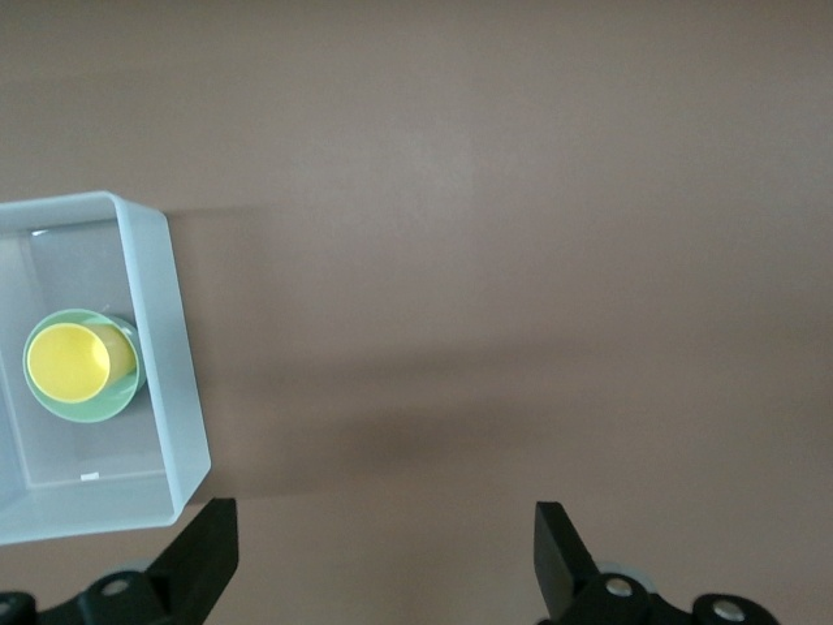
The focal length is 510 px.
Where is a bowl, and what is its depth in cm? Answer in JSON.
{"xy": [94, 412], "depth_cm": 49.7}
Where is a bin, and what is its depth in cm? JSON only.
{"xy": [163, 339], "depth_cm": 50.4}
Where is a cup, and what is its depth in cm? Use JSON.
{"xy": [68, 362], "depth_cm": 47.3}
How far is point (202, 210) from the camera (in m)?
0.547
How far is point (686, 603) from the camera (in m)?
0.617
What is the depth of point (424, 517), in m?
0.606
